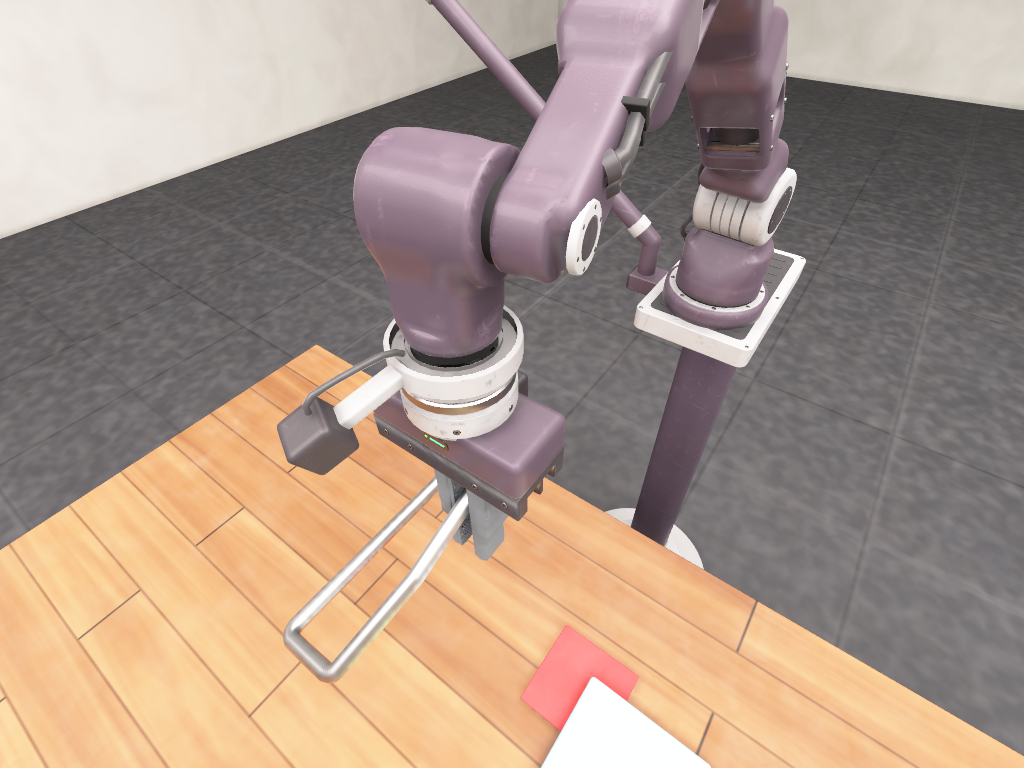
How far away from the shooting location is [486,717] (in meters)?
0.516

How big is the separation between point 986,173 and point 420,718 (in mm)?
4538

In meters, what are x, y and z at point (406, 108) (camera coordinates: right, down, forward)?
(-0.909, -2.374, 4.406)

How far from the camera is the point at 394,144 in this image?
188 millimetres

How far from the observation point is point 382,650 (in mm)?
562

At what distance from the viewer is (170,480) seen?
0.727 metres

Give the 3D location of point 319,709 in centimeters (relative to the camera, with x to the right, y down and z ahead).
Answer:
(-19.7, 33.3, 52.2)

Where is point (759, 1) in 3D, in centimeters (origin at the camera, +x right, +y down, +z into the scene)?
(15.2, -23.5, 31.4)

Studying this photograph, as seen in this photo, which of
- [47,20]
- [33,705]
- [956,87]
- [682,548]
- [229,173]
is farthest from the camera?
[956,87]

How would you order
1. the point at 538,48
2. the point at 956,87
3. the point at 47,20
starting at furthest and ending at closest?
the point at 538,48, the point at 956,87, the point at 47,20

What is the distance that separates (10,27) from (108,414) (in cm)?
225.4

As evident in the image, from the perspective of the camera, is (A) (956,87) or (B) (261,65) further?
(A) (956,87)

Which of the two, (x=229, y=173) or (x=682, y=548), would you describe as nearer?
(x=682, y=548)

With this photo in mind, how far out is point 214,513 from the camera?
68.8 cm

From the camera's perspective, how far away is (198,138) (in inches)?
135.19

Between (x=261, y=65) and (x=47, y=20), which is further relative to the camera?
(x=261, y=65)

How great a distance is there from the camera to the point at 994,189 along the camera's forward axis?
123.29 inches

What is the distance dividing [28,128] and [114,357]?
1.716 metres

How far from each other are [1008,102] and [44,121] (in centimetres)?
682.9

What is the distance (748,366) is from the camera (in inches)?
79.72

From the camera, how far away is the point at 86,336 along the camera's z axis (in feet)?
7.263

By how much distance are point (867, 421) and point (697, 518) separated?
79.7cm

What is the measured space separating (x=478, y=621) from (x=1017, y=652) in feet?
4.977
